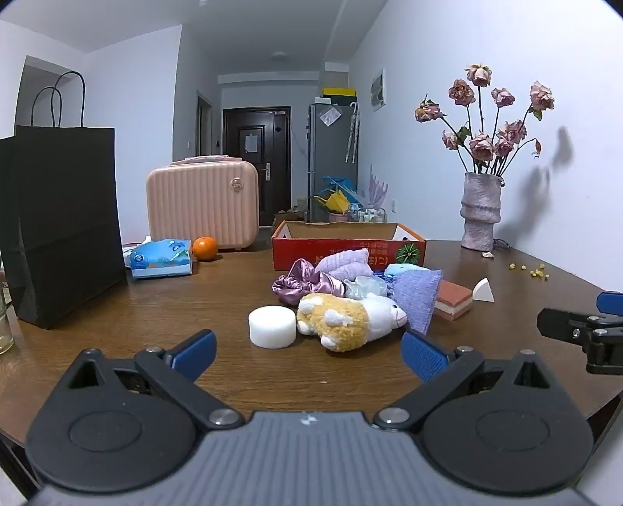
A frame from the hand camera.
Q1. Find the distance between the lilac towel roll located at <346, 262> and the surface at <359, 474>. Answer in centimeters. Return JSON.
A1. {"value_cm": 41.7}

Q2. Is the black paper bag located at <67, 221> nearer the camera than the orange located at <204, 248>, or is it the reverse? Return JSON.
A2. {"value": "black paper bag"}

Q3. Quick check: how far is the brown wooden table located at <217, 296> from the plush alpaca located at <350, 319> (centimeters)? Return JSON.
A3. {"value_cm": 27.2}

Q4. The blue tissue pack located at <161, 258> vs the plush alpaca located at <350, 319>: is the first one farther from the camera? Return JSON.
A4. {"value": true}

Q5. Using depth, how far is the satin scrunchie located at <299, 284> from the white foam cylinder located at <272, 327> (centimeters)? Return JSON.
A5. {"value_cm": 11.9}

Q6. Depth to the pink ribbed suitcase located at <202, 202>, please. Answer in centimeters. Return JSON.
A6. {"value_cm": 71.6}

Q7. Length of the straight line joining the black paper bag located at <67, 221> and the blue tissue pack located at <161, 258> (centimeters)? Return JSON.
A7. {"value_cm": 22.1}

